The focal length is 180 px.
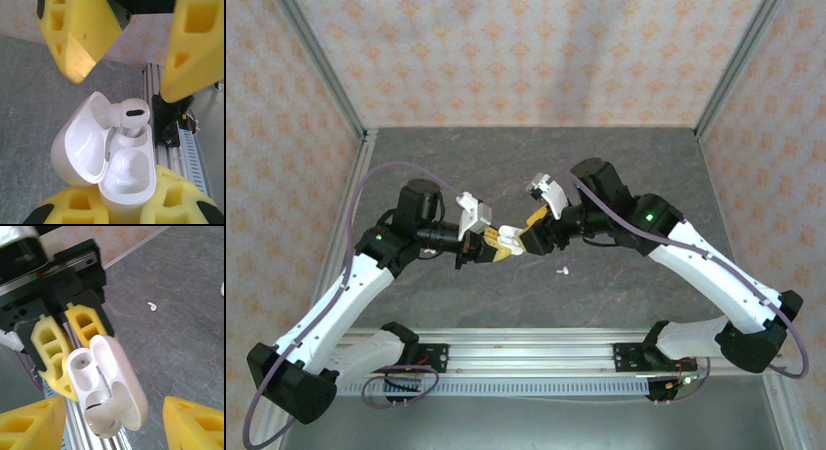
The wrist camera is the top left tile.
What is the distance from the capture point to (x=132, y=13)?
0.481 ft

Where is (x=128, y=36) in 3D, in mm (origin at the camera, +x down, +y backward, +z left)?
(-290, -699, -64)

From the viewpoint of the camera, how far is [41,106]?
492 millimetres

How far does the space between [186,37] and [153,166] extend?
2.01 inches

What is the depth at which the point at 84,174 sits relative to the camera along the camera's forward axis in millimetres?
58

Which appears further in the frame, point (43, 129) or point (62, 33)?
point (43, 129)

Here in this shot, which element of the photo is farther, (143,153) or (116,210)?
(143,153)

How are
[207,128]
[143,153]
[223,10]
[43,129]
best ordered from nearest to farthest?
1. [223,10]
2. [143,153]
3. [43,129]
4. [207,128]

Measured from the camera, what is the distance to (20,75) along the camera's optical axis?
56.2cm

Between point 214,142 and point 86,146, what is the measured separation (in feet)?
1.793

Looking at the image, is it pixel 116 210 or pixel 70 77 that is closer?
pixel 116 210

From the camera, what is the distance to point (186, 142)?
49.6 centimetres

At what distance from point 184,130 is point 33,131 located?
1.326 feet

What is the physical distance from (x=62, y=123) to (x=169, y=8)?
0.390 m

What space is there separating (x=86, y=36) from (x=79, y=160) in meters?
0.071

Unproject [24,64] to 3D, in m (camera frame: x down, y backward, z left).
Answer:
(-0.154, -0.606, 0.280)

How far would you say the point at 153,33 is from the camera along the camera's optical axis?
682mm

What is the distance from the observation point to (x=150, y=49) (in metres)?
0.724

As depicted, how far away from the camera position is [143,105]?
90 millimetres

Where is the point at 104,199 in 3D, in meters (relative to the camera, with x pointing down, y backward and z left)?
(0.029, -0.062, 0.003)

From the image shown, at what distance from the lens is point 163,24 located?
0.655 m

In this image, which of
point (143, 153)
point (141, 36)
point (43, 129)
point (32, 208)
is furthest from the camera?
point (141, 36)
